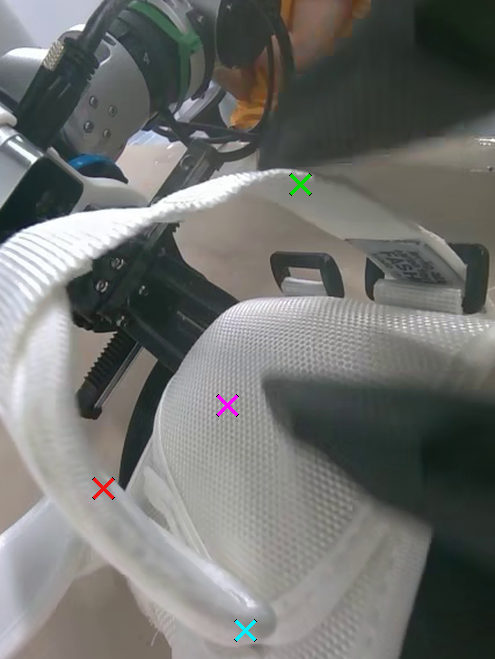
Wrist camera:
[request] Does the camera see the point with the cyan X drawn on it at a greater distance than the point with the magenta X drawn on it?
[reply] No.
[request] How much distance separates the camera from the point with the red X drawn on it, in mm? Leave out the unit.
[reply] 85
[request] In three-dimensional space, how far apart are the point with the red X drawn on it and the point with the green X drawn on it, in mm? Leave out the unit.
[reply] 69
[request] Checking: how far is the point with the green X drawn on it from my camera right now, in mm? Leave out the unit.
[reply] 91
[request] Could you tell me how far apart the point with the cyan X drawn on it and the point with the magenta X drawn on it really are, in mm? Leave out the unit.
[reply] 48
